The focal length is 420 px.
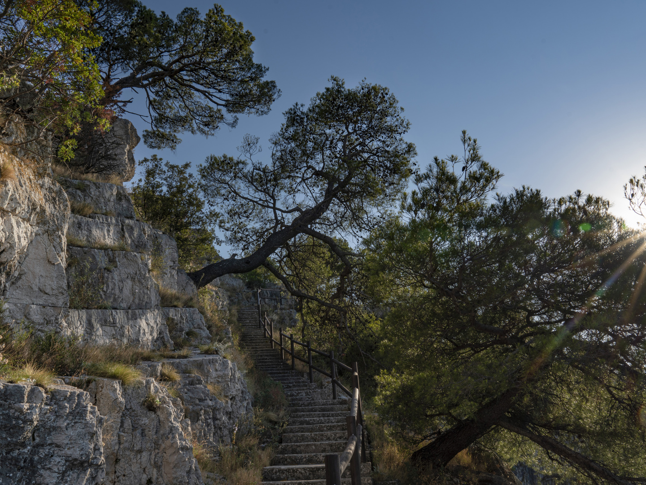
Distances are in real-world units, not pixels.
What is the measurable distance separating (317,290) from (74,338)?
844cm

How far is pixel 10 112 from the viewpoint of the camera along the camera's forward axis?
275 inches

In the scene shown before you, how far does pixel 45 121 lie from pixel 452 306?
8.46 metres

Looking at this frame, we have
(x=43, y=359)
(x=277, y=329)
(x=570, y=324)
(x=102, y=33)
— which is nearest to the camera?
(x=43, y=359)

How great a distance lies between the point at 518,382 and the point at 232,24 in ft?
35.4

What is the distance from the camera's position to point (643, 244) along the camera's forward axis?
21.7 feet

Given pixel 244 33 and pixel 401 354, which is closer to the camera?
pixel 401 354

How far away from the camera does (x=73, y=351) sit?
6.03m

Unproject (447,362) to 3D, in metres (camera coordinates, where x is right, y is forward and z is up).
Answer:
(2.39, 8.45, -2.32)

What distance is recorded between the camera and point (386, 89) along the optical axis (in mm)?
12631

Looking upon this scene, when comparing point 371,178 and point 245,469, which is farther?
point 371,178

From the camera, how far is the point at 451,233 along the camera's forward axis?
7.62 metres

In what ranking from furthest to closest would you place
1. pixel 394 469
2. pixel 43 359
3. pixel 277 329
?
pixel 277 329, pixel 394 469, pixel 43 359

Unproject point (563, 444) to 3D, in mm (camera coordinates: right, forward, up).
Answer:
(4066, 7634, -3447)

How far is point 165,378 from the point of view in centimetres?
712

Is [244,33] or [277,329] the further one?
[277,329]

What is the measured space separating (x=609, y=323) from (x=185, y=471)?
6.13 m

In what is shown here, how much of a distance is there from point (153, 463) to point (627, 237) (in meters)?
7.68

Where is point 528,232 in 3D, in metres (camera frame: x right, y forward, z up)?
(3.36, 7.32, 0.16)

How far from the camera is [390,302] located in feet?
30.2

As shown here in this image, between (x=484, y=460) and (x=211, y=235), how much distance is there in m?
11.5

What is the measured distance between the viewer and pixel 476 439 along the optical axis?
9426mm

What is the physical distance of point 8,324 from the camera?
573 centimetres
